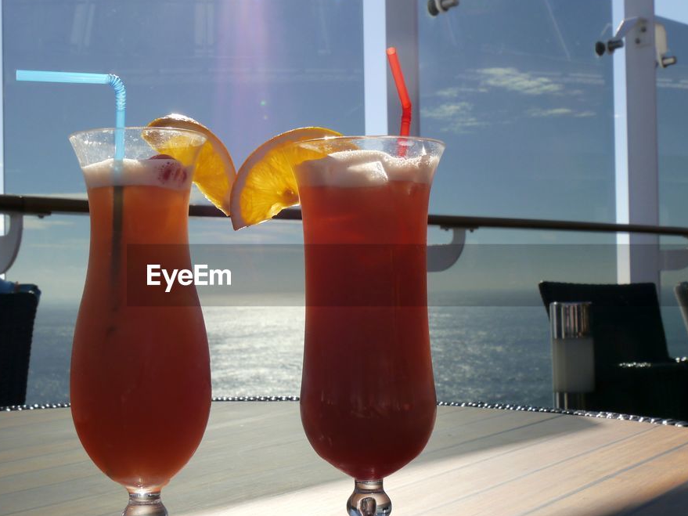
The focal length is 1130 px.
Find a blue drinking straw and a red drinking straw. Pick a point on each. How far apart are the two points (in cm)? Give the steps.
Blue drinking straw: at (117, 147), depth: about 47.1 cm
Red drinking straw: at (401, 90), depth: about 51.3 cm
Gap across the image: about 12.7 cm
Depth gap = 51.3 - 47.1 = 4.2 cm
Straight-line distance = sqrt(gap across the image^2 + depth gap^2) = sqrt(12.7^2 + 4.2^2) = 13.4 cm
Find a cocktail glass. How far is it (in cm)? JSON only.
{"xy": [139, 326], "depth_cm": 46.6}
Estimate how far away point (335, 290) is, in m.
0.491
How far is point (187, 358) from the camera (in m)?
0.471
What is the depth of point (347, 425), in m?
0.459
